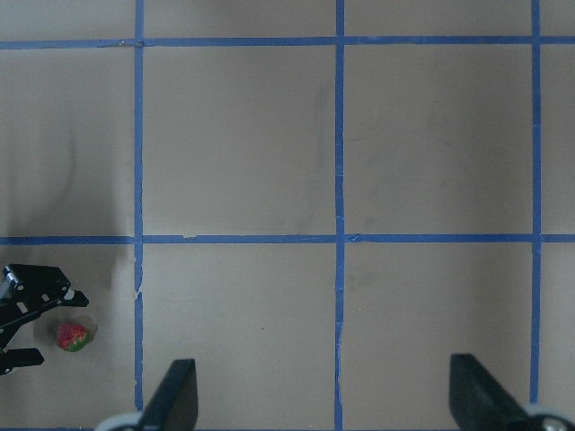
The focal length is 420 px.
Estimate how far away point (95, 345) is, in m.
0.505
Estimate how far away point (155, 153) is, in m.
0.501
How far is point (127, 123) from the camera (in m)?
0.501
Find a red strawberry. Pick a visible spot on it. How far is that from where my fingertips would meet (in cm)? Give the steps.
Where the fingertips would meet: at (320, 366), depth ≈ 16.0 cm
Red strawberry: at (73, 334), depth ≈ 48.6 cm
Ahead = object depth − fingertip depth = 48.6 − 16.0 = 32.6 cm
Right of the fingertips ≈ -26.4 cm
Down from the fingertips ≈ 8.0 cm
Distance = √(ahead² + right² + down²) = √(32.6² + (-26.4)² + 8.0²) = 42.7 cm
